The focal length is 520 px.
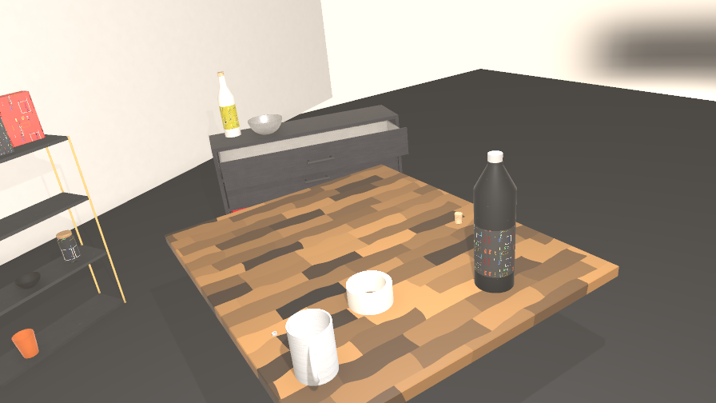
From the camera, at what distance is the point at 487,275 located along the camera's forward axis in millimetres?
1136

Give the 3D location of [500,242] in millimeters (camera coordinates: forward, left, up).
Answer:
(1095, -300, -86)

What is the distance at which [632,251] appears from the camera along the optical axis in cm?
262.0

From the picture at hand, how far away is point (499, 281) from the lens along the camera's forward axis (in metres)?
1.134

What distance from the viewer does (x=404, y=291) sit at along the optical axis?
118.9cm

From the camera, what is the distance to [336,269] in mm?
1303

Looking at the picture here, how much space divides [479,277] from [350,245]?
15.28 inches

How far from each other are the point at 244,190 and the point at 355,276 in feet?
4.549

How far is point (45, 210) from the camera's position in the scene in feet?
7.567

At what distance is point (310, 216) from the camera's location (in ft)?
5.254

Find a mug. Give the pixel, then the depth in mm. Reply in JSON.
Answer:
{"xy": [312, 346], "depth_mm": 903}

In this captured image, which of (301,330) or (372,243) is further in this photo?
(372,243)

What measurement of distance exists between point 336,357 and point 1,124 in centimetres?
189.0

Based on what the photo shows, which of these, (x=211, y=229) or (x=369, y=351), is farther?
(x=211, y=229)

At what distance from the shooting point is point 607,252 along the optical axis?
2.636 metres

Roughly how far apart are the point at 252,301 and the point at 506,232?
0.592m

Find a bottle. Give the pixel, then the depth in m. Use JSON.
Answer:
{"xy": [495, 227], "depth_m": 1.081}

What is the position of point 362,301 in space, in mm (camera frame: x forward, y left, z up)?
(1109, -9, -212)

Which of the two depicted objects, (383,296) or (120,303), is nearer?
(383,296)
